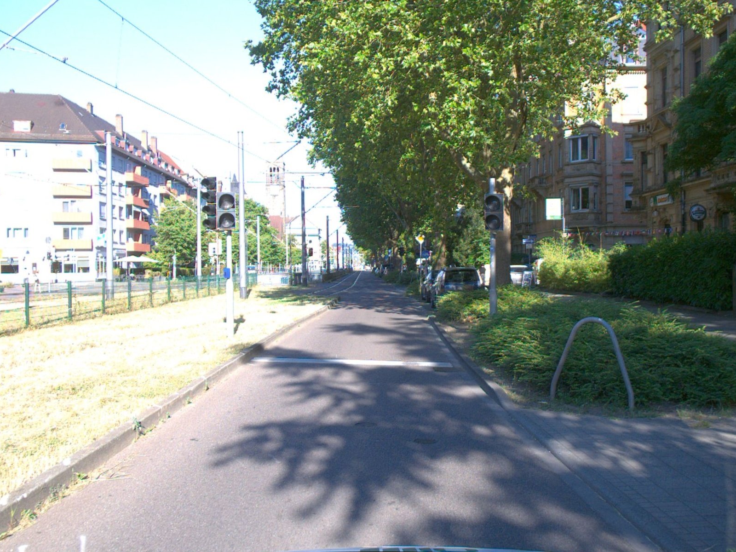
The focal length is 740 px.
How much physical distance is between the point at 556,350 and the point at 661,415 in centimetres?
186

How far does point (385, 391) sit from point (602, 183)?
1954 inches

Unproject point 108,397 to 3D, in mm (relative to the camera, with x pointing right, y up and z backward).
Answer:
(-2733, -1218, -7876)

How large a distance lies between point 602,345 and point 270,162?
27786 mm

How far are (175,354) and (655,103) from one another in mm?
34856

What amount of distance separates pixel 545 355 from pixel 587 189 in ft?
182

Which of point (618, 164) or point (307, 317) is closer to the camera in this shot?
point (307, 317)

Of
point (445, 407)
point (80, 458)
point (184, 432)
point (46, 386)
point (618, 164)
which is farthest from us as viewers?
point (618, 164)

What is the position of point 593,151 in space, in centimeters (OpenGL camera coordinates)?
(1878, 990, -6163)

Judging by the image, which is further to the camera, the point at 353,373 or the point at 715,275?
the point at 715,275

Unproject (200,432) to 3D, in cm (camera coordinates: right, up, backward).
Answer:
(-152, -135, -676)

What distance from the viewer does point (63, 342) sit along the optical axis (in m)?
14.4

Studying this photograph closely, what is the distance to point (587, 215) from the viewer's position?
54.7 m

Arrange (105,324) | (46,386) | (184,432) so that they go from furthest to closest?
(105,324), (46,386), (184,432)

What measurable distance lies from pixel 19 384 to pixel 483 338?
7.06 metres

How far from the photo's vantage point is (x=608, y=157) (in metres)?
54.7

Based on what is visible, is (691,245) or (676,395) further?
(691,245)

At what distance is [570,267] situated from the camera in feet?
112

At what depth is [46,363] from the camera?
38.0 ft

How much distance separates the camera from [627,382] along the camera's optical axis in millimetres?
8529

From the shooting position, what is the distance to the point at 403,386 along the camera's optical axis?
32.0ft

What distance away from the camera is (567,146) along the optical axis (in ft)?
183

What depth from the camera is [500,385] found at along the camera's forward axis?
9.25 metres
